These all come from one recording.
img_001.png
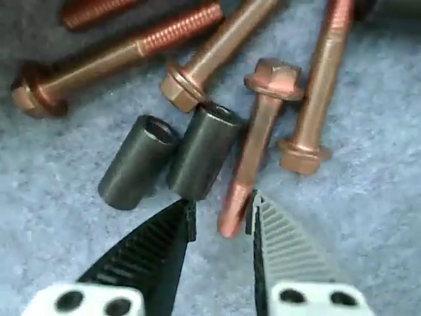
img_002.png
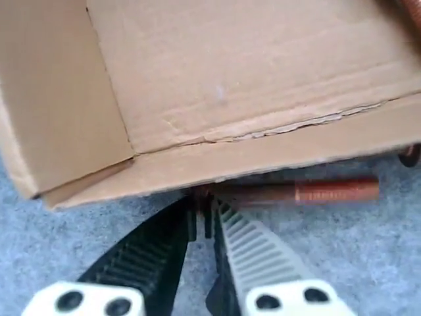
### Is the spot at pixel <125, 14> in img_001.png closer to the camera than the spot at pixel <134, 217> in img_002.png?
yes

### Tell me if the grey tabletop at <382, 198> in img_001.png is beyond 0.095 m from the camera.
yes

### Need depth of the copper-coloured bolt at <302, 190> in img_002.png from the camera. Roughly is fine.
0.11 m

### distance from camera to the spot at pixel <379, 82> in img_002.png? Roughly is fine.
0.11 m

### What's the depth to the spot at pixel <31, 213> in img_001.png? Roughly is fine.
0.13 m

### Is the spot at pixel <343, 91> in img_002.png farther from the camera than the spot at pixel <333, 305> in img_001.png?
yes

